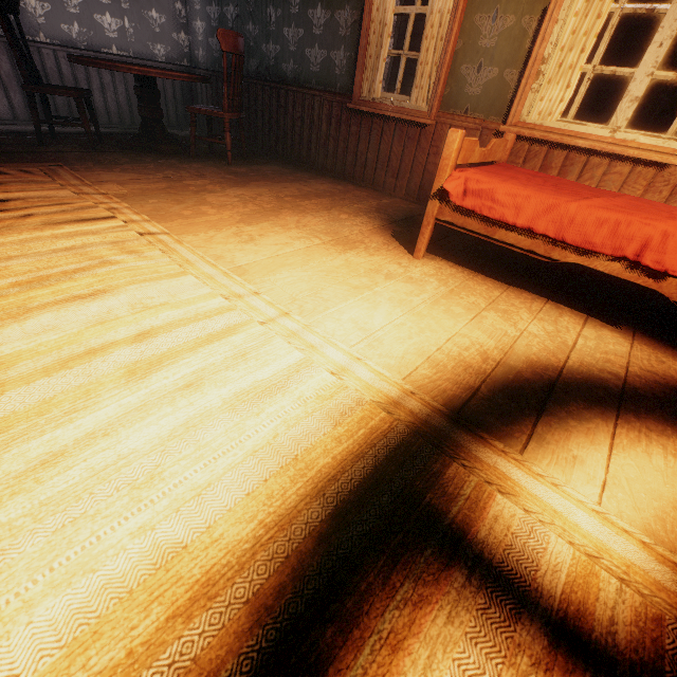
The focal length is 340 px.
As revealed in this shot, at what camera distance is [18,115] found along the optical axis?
4.22 m

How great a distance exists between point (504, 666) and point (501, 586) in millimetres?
148

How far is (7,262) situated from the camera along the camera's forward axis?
1593mm

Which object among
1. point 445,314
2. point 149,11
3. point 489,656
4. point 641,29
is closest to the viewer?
point 489,656

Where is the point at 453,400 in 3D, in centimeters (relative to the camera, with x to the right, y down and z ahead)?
(45, 24, 133)

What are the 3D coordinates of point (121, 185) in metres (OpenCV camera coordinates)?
(-1.85, -1.30, 2.88)

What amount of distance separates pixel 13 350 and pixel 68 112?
5216 millimetres

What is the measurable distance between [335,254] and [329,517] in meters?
1.80

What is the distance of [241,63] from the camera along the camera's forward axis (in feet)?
12.1

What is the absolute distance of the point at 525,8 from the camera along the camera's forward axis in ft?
8.69

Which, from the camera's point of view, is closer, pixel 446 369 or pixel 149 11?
pixel 446 369

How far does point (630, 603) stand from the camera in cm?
81

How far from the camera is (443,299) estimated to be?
6.59 feet

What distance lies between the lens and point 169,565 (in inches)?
28.8

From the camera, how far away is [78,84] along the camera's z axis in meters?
4.49

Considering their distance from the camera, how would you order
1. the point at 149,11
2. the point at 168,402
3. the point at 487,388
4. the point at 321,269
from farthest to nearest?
the point at 149,11
the point at 321,269
the point at 487,388
the point at 168,402

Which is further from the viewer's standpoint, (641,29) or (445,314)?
(641,29)

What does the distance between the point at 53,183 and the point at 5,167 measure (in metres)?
0.54

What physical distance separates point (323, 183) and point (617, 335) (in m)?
3.23

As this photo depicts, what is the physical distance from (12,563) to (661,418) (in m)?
2.15

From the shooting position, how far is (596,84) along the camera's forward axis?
4582 millimetres

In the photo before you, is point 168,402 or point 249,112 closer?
point 168,402

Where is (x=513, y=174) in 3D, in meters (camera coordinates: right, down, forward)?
(1.18, -1.10, 2.27)
